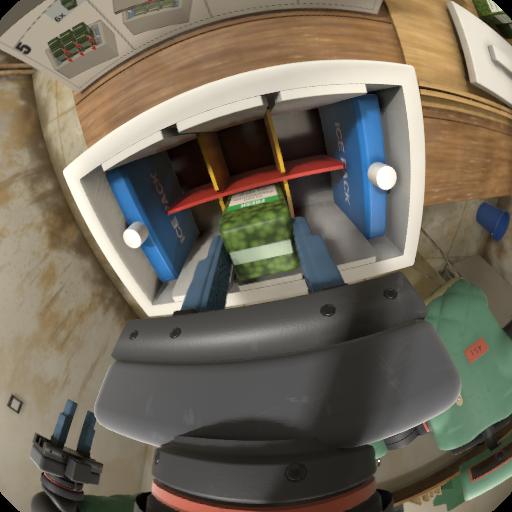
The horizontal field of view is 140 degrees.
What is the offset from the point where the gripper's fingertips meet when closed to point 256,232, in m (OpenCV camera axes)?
(-0.003, -0.001, -0.023)

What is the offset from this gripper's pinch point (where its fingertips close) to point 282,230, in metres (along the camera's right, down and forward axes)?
(0.013, -0.002, -0.024)

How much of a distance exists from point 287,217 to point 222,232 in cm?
4.1

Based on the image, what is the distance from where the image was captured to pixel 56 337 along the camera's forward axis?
80.6 cm

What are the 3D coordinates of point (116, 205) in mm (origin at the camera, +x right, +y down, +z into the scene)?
(-119, -43, 148)

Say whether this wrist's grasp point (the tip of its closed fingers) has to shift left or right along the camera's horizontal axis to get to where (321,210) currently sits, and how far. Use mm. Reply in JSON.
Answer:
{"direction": "right", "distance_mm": 71}

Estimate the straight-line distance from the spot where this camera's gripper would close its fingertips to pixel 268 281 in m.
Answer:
0.033

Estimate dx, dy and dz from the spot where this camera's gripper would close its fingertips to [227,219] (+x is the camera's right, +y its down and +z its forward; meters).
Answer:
(-0.022, -0.011, -0.016)

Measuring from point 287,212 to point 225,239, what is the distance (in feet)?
0.139

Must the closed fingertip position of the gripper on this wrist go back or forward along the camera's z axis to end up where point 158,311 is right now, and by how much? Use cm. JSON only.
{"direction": "forward", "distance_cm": 2.6}

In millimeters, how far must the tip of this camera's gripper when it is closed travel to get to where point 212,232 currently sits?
117

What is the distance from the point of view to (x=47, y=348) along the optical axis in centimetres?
71.2

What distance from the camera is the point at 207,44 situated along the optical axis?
0.151 meters

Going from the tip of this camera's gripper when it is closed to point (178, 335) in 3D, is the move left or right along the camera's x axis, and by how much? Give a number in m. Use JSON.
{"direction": "left", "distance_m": 0.030}

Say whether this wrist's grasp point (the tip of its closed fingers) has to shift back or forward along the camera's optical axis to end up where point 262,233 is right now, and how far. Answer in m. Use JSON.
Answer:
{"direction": "back", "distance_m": 0.023}

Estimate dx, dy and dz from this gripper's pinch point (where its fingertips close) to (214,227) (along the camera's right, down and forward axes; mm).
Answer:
(-57, -23, 113)

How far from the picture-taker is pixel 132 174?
0.467ft

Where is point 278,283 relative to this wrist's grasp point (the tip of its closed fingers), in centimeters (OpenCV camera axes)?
(1.3, 3.4, 0.3)

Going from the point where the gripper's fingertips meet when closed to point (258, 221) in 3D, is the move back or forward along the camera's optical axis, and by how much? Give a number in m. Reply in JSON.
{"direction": "back", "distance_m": 0.026}

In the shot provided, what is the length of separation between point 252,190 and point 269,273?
0.076 m
